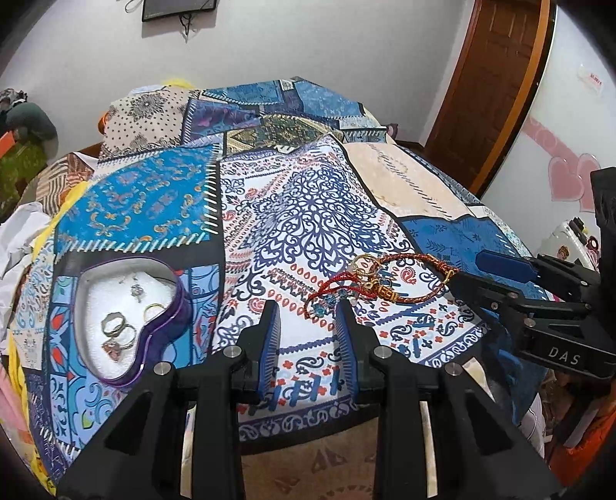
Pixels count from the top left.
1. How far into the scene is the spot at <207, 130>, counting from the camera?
497 mm
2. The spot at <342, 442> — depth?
79 mm
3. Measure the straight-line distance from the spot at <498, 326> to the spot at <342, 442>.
123 mm
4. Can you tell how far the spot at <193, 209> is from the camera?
228 mm
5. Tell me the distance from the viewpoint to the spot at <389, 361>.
72 mm
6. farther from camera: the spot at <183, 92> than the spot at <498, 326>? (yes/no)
Yes
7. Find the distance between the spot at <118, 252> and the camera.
176 mm
